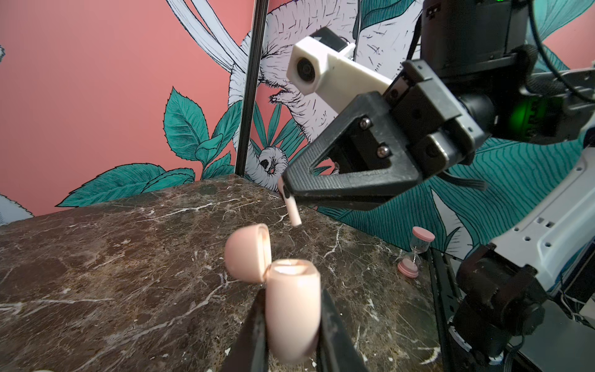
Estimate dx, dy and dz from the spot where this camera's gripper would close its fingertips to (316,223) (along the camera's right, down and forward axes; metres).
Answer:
(0.073, 0.070, 0.515)

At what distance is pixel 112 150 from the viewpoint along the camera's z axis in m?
0.515

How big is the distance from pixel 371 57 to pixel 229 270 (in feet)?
2.290

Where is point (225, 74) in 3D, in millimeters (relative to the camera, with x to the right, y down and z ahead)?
(-230, -340, 729)

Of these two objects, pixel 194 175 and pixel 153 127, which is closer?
pixel 153 127

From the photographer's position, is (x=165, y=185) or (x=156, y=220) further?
(x=165, y=185)

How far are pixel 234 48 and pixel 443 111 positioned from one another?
0.781m

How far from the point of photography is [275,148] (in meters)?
0.834

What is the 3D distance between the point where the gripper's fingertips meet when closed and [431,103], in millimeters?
123

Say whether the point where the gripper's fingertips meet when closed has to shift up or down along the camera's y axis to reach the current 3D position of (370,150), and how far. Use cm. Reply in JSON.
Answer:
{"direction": "up", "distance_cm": 6.8}

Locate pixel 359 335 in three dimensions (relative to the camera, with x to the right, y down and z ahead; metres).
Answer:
(0.103, 0.223, 0.319)

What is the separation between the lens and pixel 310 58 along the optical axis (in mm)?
165

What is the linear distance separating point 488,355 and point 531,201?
0.396 m

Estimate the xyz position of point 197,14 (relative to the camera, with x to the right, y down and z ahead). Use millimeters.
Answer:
(-267, -439, 594)

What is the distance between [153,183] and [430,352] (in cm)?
73.4

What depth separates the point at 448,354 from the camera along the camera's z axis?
31.7cm

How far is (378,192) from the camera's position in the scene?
0.415 feet

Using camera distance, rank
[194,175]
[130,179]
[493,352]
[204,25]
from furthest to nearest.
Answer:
1. [194,175]
2. [204,25]
3. [130,179]
4. [493,352]

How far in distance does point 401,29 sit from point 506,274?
578 millimetres

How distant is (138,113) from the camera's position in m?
0.541

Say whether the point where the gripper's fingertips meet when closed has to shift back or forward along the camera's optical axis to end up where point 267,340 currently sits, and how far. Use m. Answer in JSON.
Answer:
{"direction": "back", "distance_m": 0.021}

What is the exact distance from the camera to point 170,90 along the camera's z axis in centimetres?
59.2

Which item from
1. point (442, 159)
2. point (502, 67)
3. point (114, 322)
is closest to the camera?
point (442, 159)

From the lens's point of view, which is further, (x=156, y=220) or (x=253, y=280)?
(x=156, y=220)

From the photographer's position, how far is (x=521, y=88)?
6.67 inches

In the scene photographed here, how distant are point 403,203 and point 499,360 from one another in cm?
37.8

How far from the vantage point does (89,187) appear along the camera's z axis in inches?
19.53
